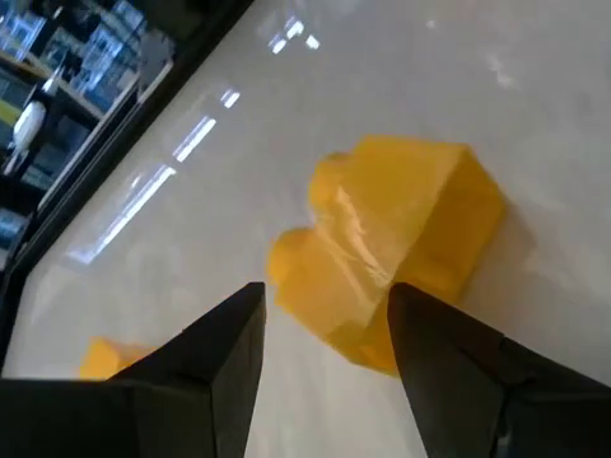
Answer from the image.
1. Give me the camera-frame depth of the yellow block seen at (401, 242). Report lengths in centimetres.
The yellow block seen at (401, 242) sits about 11.1cm away.
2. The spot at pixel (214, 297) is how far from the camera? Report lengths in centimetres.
Around 20.8cm.
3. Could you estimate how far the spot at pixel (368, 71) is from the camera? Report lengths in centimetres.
Roughly 20.1cm from the viewpoint.
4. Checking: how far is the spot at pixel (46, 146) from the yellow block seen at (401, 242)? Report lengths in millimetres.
Roughly 2071mm in a straight line.
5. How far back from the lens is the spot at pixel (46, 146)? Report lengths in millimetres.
The camera is 1765mm from the spot at pixel (46, 146).
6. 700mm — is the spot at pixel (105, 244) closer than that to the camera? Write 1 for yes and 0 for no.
1
